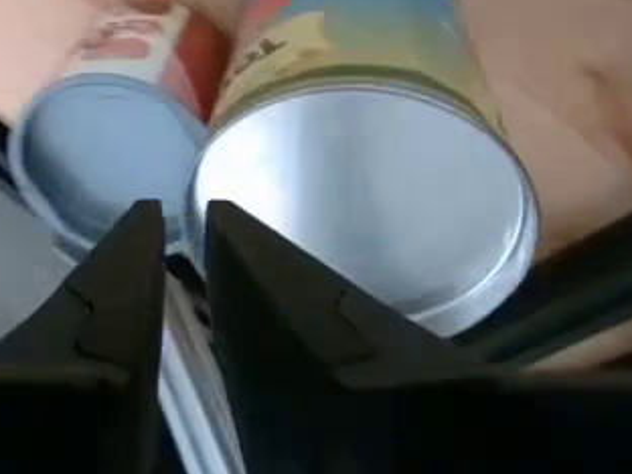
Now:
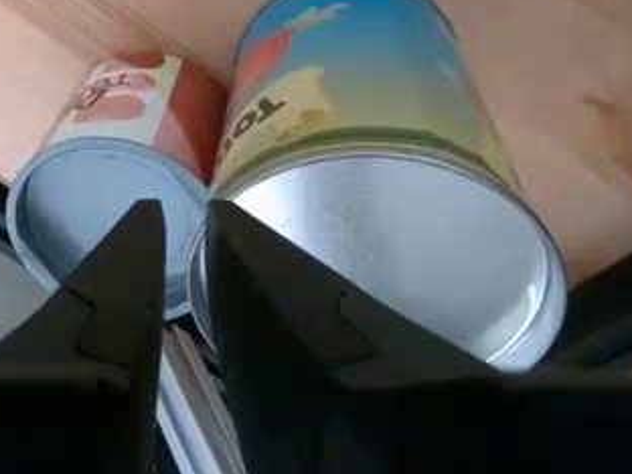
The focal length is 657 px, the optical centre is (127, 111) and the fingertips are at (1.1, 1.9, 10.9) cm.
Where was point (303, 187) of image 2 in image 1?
[295, 121]
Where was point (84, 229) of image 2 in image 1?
[84, 167]
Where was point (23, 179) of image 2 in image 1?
[28, 113]
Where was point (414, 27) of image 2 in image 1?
out of view
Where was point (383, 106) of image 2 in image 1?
[379, 47]
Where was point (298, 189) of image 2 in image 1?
[291, 123]
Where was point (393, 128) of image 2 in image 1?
[387, 66]
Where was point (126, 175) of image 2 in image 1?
[128, 113]
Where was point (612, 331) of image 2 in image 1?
[587, 295]
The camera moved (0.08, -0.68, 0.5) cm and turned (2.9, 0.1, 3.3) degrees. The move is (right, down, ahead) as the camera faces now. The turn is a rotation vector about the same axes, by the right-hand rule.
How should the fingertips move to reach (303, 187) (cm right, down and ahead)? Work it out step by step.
In image 1: (295, 121)
Lens distortion: small
Without the rotation = (295, 121) rotated by (-2.9, -0.1, -3.3) degrees = (295, 145)
Parallax in y = 145 - 187 = -42 px
Pixels from centre = 145 - 111 = 34 px
Depth = (focal length × move down - pixels from centre × move ahead) / parallax = (657 × (-0.68) - 34 × 0.5) / (-42) = (-446.76 - 17) / (-42) = -463.76 / (-42) = 11.0 cm
Right of the camera = (x - centre x) × depth / focal length = (303 - 127) × 11.0 / 657 = 2.9 cm
Down from the camera = (y - centre y) × depth / focal length = (187 - 111) × 11.0 / 657 = 1.3 cm
From the fingertips = (right, down, depth) - fingertips = (2.9, 1.3, 11.0) - (1.1, 1.9, 10.9) = (1.8, -0.6, 0.1) cm
Would the fingertips close on that exact spot? yes
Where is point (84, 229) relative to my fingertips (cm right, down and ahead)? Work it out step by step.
In image 1: (84, 167)
Lens distortion: small
Without the rotation = (84, 167) rotated by (-2.9, -0.1, -3.3) degrees = (87, 203)
Parallax in y = 203 - 229 = -26 px
Pixels from centre = 203 - 111 = 92 px
Depth = (focal length × move down - pixels from centre × move ahead) / parallax = (657 × (-0.68) - 92 × 0.5) / (-26) = (-446.76 - 46) / (-26) = -492.76 / (-26) = 19.0 cm
Right of the camera = (x - centre x) × depth / focal length = (84 - 127) × 19.0 / 657 = -1.2 cm
Down from the camera = (y - centre y) × depth / focal length = (229 - 111) × 19.0 / 657 = 3.4 cm
From the fingertips = (right, down, depth) - fingertips = (-1.2, 3.4, 19.0) - (1.1, 1.9, 10.9) = (-2.3, 1.5, 8.1) cm
Would the fingertips close on that exact spot? no
